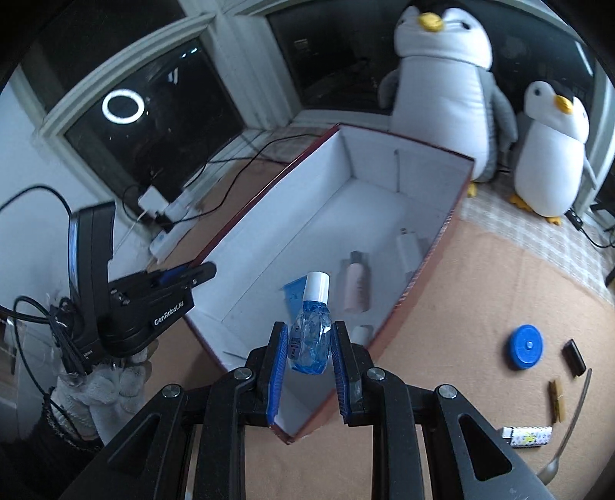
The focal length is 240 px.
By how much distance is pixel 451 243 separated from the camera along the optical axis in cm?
26.3

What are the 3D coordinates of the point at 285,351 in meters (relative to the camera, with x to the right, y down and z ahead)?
(-0.011, 0.039, 0.104)

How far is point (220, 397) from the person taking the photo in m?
0.064

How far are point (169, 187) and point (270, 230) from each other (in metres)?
0.266

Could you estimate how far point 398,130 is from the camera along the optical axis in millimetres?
296

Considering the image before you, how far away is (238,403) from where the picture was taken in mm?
66

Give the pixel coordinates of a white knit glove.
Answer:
[104,396]

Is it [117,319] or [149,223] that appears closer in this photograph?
[117,319]

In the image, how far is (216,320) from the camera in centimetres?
29.1

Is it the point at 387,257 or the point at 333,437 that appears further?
the point at 387,257

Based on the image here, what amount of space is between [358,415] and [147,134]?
56.3cm

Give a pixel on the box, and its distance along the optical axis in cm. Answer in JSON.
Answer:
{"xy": [446, 227], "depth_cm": 16.7}

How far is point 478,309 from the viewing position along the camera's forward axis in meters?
0.214

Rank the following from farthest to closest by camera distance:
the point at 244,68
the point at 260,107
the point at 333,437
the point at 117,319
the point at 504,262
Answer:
the point at 260,107, the point at 244,68, the point at 504,262, the point at 333,437, the point at 117,319

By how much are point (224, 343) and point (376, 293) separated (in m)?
0.173

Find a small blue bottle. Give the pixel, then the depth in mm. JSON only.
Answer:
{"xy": [310, 335], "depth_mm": 113}

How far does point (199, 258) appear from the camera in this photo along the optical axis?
23.1 centimetres

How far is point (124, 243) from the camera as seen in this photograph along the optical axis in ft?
1.199

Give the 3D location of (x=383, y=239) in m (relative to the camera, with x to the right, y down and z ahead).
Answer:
(0.096, -0.034, 0.293)

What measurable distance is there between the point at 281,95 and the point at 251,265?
45.3 centimetres
